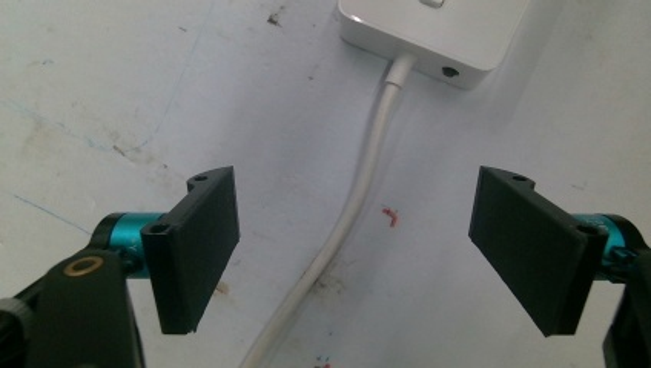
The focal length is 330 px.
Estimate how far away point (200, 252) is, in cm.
8.2
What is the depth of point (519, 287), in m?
0.086
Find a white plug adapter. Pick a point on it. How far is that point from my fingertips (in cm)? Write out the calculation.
Where the fingertips would meet: pixel (355, 190), depth ≈ 11.2 cm
White plug adapter: pixel (458, 32), depth ≈ 16.0 cm
Forward = object depth − fingertip depth = 16.0 − 11.2 = 4.8 cm
Right of the fingertips ≈ 5.4 cm
Down from the fingertips ≈ -7.5 cm
Total distance = √(forward² + right² + down²) = √(4.8² + 5.4² + (-7.5)²) = 10.4 cm
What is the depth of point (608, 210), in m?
0.177
